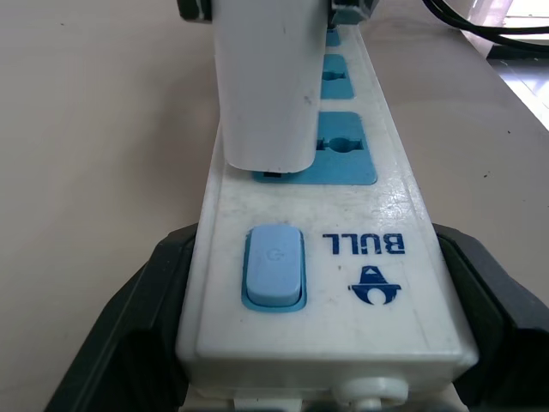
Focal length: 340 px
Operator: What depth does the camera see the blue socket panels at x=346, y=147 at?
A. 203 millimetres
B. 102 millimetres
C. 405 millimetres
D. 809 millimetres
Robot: B
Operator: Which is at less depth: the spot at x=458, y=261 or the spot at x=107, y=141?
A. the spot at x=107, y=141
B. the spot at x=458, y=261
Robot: B
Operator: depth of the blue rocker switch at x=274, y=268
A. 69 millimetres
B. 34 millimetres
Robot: A
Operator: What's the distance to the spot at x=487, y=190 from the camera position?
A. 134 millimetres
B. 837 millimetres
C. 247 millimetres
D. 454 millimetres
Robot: A
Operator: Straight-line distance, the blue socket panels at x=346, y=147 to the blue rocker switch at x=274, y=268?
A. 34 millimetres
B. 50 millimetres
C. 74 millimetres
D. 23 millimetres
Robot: B
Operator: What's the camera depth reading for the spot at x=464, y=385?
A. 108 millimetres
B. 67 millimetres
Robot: B
